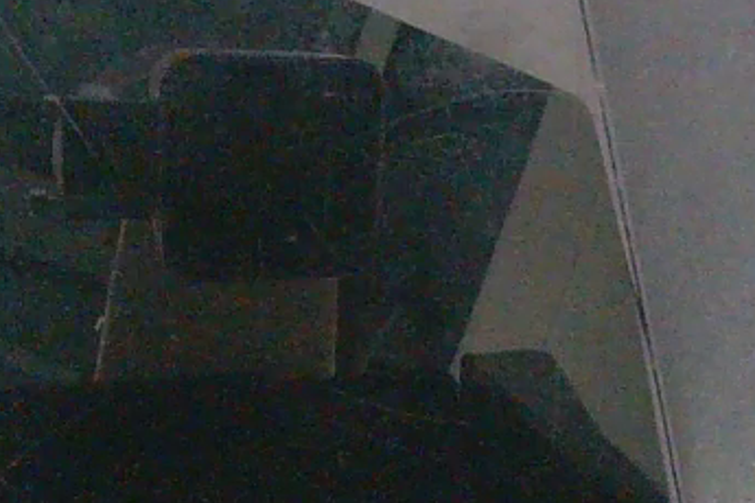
the black phone how wide
(in centimeters) No need to be exact. Answer: I'd estimate 2 cm.
Give me the depth of the black phone. (in centimeters) No need to be exact. Answer: It's roughly 9 cm from the lens.
